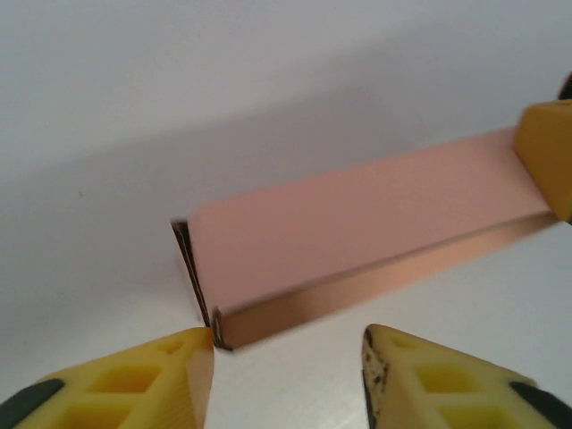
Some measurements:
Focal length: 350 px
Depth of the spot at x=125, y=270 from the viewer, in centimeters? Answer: About 18.7cm.
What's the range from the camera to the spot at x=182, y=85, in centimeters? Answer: Around 21.9cm.
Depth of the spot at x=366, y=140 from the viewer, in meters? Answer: It's roughly 0.246m from the lens.
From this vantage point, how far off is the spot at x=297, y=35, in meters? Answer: Roughly 0.250m from the viewpoint.
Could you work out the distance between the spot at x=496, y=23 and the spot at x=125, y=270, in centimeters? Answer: 36.4cm or so.
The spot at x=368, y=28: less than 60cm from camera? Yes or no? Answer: Yes
